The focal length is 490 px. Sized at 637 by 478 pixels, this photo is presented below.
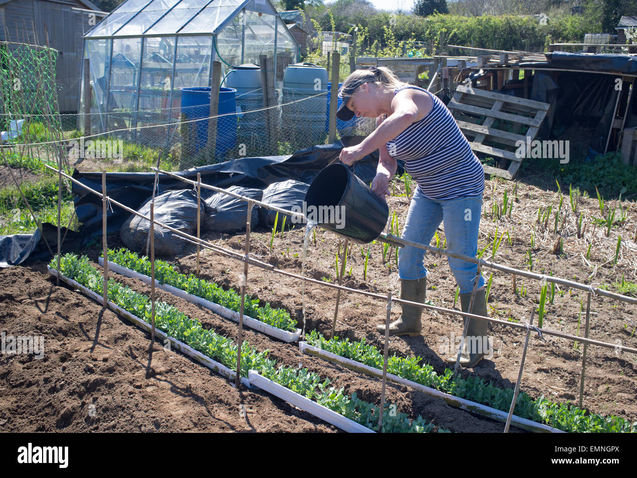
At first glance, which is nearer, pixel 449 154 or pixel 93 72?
pixel 449 154

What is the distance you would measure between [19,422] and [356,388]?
1707 mm

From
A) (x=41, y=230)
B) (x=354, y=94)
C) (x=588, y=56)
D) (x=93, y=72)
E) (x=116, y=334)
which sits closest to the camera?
(x=354, y=94)

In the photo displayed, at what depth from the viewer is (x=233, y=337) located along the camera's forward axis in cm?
327

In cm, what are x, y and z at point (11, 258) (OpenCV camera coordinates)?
(-263, 17, 420)

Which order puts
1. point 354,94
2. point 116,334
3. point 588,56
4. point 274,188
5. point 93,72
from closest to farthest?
point 354,94
point 116,334
point 274,188
point 588,56
point 93,72

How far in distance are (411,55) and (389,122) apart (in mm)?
14865

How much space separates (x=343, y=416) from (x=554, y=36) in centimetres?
2202

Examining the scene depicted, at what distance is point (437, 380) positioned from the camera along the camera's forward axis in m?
2.73

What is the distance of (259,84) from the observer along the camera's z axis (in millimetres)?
8375

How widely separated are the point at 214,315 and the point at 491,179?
16.1 feet

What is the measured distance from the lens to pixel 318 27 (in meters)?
19.0

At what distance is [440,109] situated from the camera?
2541 millimetres

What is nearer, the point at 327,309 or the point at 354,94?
the point at 354,94

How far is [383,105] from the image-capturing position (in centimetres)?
250

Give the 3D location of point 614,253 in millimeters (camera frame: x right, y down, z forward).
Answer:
(2755, 135, 4556)

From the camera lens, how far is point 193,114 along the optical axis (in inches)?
284

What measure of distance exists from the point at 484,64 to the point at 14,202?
276 inches

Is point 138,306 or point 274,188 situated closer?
point 138,306

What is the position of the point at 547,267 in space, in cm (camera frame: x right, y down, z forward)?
(205, 26, 438)

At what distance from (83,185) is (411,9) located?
29.7 m

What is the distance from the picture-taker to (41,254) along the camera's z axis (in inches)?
172

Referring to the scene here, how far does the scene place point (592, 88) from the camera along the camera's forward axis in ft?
26.8
